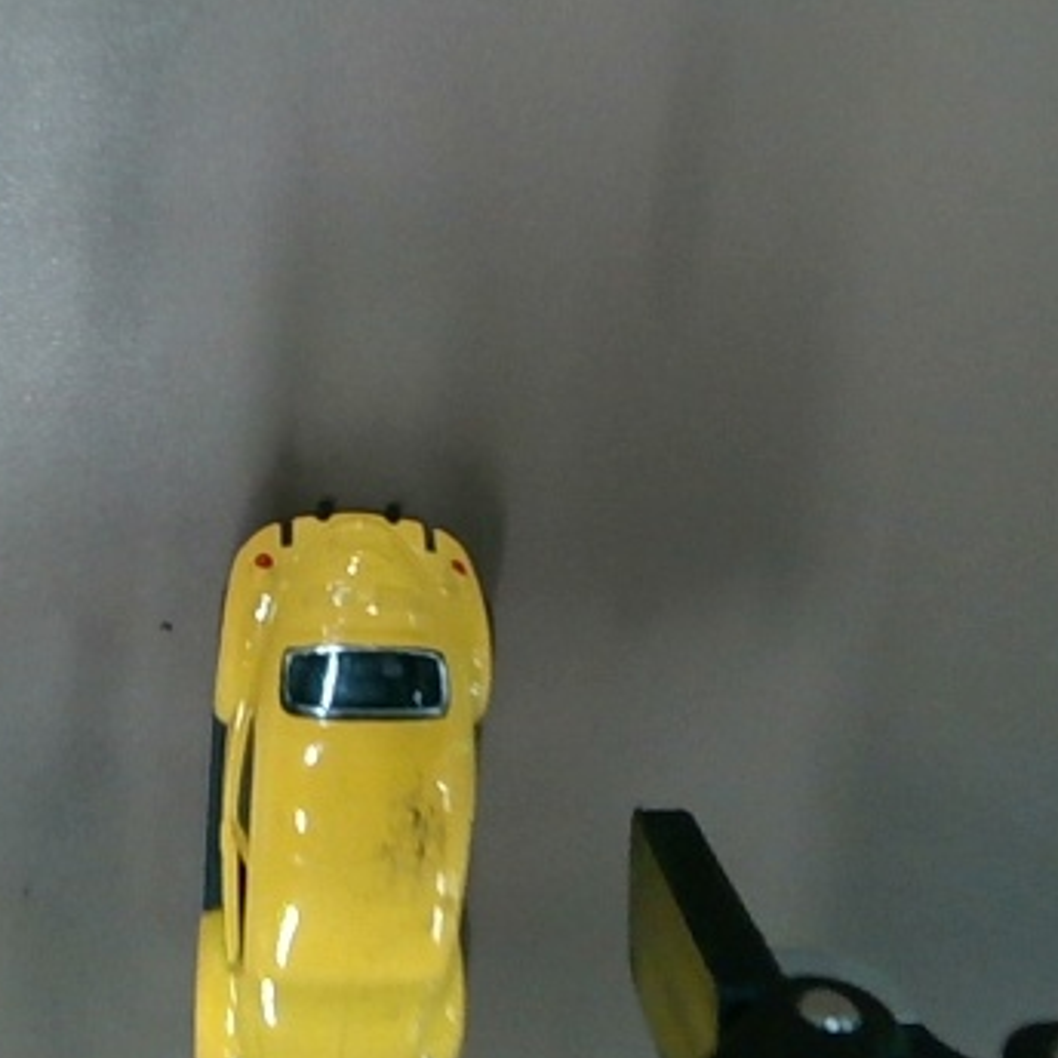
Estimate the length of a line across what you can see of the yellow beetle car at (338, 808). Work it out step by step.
Physical span ≈ 4.2 cm
Endpoints: (211, 800), (472, 817)
Span in pixels = √((472 - 211)² + (817 - 800)²) = 262 px
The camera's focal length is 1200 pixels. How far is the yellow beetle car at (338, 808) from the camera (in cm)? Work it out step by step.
Depth = focal length · physical span / span in pixels = 1200 · 4.2 / 262 = 19.2 cm
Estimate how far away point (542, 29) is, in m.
0.202
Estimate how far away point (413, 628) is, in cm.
18.4
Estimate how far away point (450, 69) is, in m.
0.202
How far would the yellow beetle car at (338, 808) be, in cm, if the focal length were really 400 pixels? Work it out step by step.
Depth = focal length · physical span / span in pixels = 400 · 4.2 / 262 = 6.4 cm
